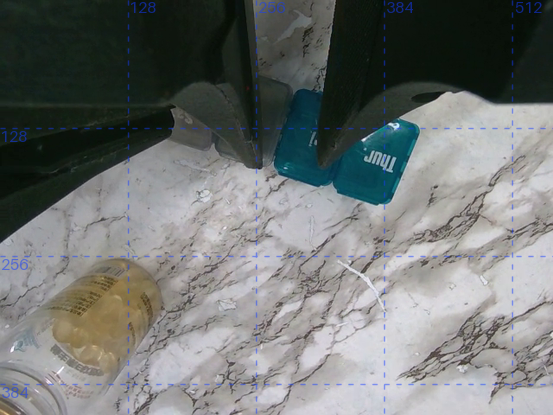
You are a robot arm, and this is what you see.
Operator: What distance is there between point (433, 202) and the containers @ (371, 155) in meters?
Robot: 0.053 m
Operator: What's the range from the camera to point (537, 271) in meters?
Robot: 0.182 m
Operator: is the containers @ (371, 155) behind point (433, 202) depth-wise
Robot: No
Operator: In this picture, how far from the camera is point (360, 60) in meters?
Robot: 0.070 m
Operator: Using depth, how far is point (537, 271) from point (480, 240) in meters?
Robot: 0.036 m
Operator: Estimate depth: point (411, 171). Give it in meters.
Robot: 0.173 m
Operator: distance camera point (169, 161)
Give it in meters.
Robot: 0.183 m
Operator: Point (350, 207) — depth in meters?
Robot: 0.181 m
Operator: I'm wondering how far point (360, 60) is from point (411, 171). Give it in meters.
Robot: 0.117 m
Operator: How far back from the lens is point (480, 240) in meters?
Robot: 0.180 m
